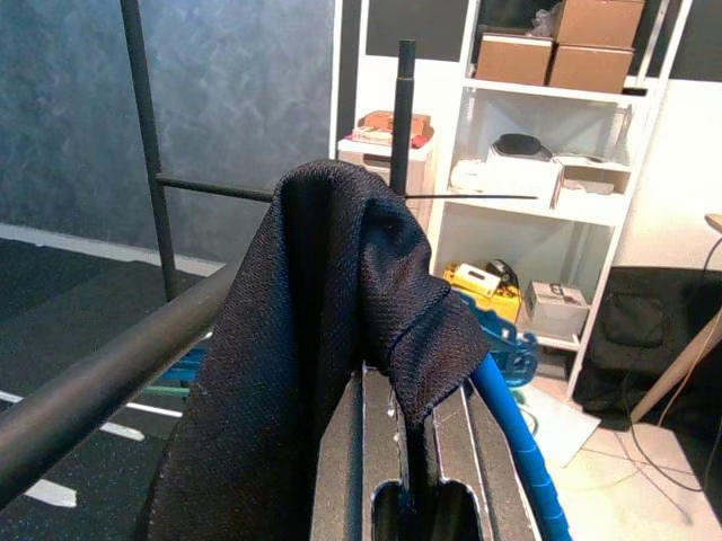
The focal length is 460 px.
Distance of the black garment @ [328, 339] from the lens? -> Approximately 9.0 centimeters
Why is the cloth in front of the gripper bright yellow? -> The cloth is not bright yellow; it is black or very dark in colour.
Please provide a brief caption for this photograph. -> Gripper holding dark fabric near shelves
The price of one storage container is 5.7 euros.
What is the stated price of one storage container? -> The stated price of one storage container is 5.7 euros.
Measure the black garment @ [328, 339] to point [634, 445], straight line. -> Approximately 155.9 centimeters
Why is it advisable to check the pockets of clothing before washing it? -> Items left in pockets, such as tissues or pens, may be ruined or may damage the laundry.
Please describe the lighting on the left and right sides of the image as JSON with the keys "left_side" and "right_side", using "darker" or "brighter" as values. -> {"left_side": "darker", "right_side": "brighter"}
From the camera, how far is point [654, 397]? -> Approximately 129.5 centimeters
